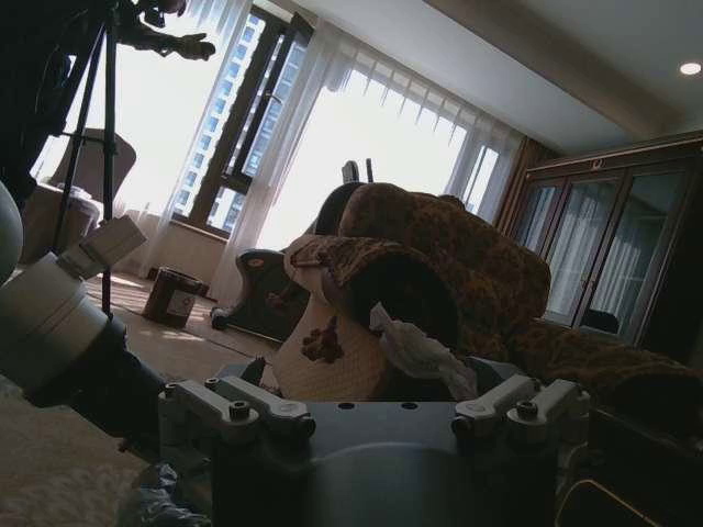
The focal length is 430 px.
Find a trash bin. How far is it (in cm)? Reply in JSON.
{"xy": [171, 296], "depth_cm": 207.8}
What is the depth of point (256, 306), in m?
2.539
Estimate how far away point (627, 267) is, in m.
2.618
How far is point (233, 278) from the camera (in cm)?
324.3
